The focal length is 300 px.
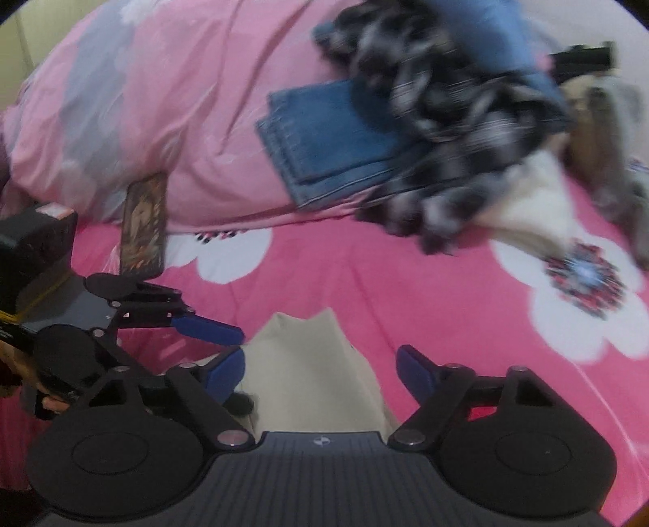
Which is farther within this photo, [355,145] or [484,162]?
[355,145]

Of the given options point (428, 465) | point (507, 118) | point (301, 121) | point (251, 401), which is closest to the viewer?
point (428, 465)

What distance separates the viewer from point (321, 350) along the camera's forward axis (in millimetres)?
223

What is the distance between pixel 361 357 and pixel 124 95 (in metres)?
0.49

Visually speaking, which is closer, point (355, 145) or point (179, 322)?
point (179, 322)

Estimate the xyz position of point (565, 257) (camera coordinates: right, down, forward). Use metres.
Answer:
(0.292, -0.025, 0.275)

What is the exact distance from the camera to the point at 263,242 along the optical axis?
35.2cm

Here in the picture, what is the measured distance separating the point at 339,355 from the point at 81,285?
0.21 metres

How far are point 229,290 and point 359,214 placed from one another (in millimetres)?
169

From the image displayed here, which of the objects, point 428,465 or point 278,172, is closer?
point 428,465

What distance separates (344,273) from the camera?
30.1cm

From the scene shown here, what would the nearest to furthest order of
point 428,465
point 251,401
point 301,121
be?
point 428,465 < point 251,401 < point 301,121

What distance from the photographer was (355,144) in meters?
0.34

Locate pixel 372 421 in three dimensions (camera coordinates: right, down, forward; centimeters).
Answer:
(3.3, 9.2, 17.6)

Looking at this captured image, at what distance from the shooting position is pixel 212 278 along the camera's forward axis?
1.060 ft

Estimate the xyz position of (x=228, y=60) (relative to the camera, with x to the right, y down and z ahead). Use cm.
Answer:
(-12.9, -30.5, 32.9)

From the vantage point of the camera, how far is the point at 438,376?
4.14 inches

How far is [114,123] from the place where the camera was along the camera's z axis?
337 millimetres

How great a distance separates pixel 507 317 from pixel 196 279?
13.06 inches

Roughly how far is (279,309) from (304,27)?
412 millimetres

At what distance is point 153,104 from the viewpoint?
0.33 metres

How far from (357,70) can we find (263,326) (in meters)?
0.31

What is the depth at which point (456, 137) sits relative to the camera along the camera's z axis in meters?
0.27
